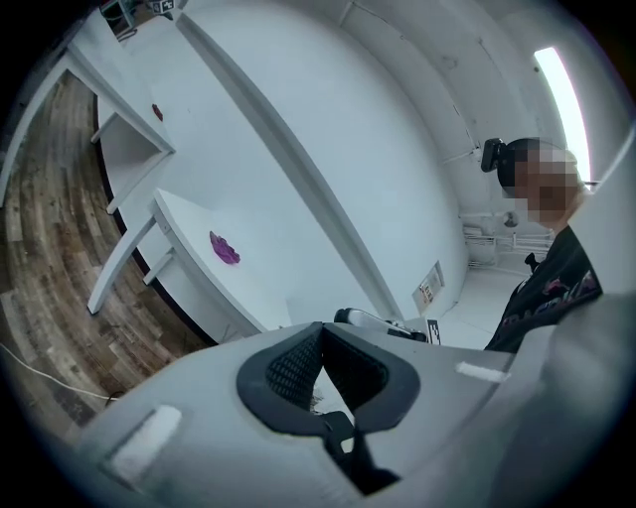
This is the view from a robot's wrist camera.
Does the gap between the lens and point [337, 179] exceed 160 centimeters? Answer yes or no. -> no
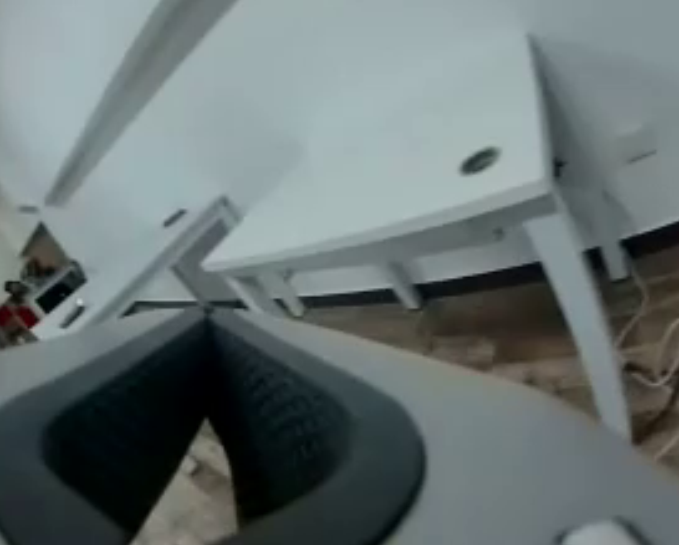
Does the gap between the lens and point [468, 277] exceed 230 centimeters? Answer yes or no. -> no
